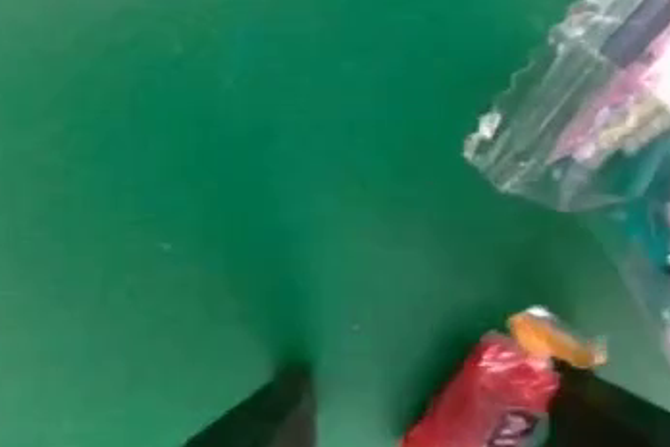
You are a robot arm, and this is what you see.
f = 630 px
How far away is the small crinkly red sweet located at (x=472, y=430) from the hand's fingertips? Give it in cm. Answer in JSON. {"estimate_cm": 1.5}
